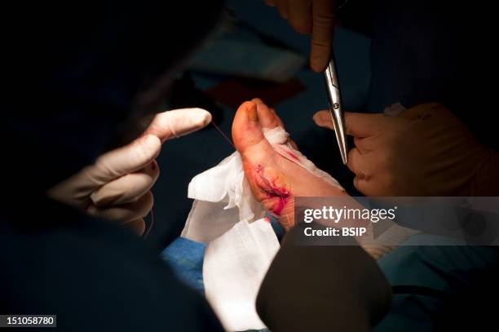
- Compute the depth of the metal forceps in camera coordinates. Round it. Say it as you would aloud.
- Seventy centimetres
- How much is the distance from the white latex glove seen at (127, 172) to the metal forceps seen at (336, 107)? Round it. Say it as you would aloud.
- Nineteen centimetres
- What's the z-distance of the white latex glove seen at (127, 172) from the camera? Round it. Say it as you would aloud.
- Sixty-six centimetres
